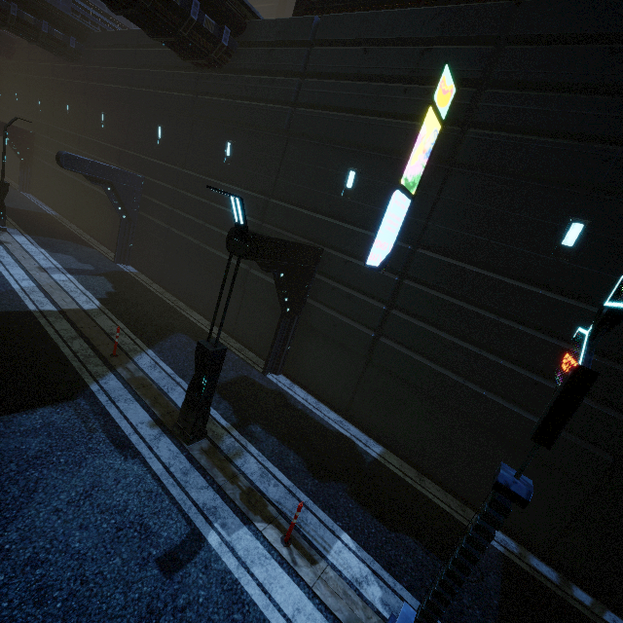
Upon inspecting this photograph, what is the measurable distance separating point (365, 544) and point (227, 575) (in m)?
2.85

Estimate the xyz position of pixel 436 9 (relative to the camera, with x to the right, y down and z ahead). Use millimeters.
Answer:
(3307, -7990, 8234)

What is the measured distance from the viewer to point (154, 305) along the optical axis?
13.9 m

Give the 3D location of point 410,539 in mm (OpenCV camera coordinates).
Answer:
(2168, 5009, 6836)

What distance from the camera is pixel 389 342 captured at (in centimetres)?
941

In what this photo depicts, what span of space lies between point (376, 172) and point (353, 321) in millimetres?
4674

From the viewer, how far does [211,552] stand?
5.30m

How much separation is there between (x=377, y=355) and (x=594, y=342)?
6220 millimetres

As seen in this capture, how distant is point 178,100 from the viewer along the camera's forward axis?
14602 millimetres

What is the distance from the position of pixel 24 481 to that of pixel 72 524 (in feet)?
4.12

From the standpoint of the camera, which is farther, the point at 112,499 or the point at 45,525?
the point at 112,499

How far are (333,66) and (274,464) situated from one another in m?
11.9

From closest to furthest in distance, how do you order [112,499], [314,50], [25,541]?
[25,541], [112,499], [314,50]

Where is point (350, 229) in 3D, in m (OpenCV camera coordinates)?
(1.25, -2.62, 9.91)

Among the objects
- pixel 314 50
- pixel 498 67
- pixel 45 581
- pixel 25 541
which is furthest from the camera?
pixel 314 50

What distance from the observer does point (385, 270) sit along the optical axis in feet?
30.2

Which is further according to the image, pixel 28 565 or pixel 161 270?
pixel 161 270

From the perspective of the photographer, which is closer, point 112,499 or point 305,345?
point 112,499

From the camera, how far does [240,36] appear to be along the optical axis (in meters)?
12.2

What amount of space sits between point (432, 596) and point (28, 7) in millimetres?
30086

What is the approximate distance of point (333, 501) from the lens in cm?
711

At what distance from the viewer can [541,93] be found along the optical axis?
23.3 feet

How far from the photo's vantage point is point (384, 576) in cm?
588
